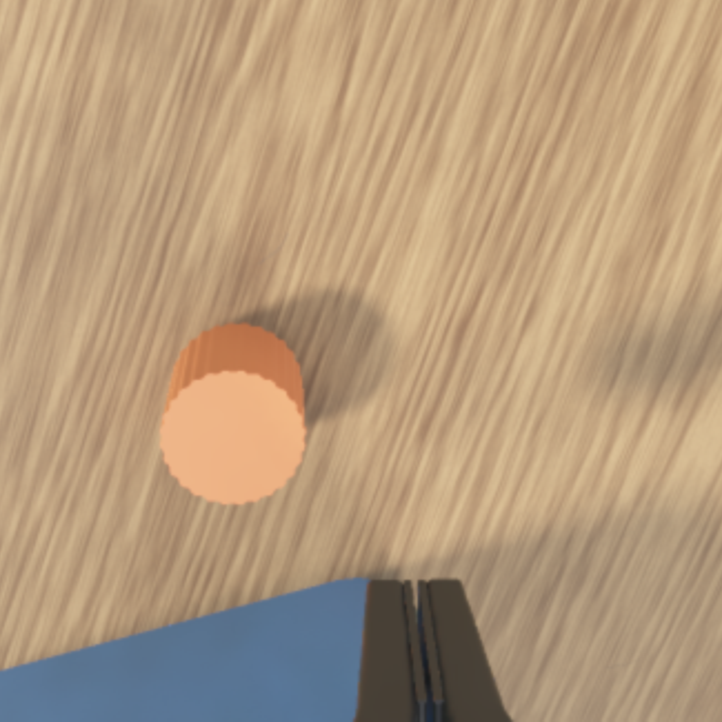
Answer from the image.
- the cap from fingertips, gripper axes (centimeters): left by 2.5 / up by 1.5 / forward by 3.3
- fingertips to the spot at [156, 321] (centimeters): 7.2
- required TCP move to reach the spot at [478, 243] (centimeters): right by 1.4 / up by 3.5 / forward by 5.8
